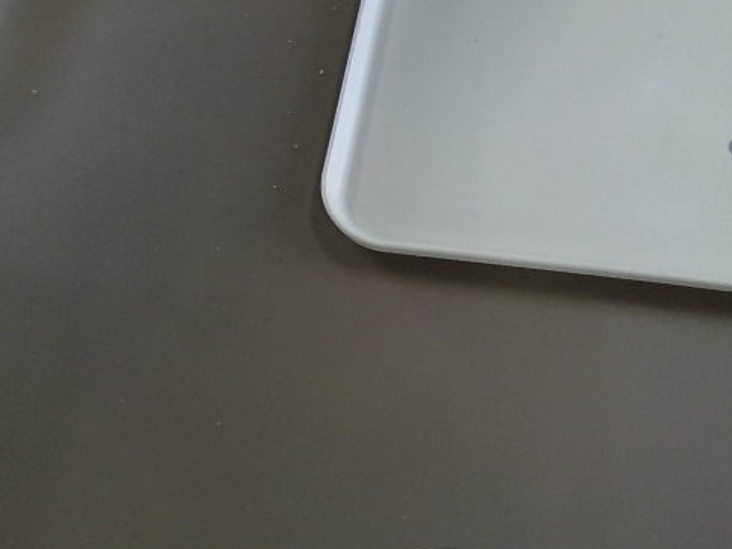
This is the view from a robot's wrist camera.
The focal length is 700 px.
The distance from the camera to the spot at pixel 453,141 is 0.348 m.
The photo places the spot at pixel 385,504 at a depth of 0.280 m.
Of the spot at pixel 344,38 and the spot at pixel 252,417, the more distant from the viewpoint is the spot at pixel 344,38.
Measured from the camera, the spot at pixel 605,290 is 0.310 m away.
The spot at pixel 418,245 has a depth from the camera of 0.318 m.
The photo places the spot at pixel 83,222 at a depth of 0.348 m.
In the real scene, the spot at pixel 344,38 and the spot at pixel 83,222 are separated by 0.167 m, point to point.
